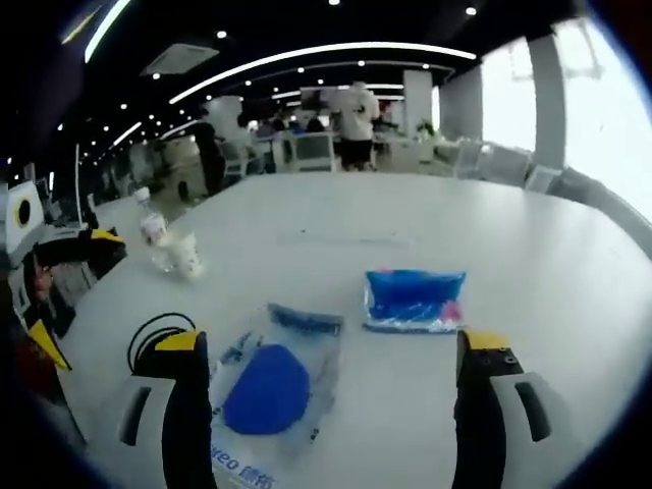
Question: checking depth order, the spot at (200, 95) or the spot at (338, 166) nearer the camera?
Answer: The spot at (338, 166) is closer to the camera.

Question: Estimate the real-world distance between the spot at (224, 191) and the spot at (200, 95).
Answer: My estimate is 5.1 metres.

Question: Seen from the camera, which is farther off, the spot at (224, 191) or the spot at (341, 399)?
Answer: The spot at (224, 191), it's more distant.

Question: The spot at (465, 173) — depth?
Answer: I'd say 2.0 metres.

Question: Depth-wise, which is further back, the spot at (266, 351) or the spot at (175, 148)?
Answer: The spot at (175, 148) is further away.

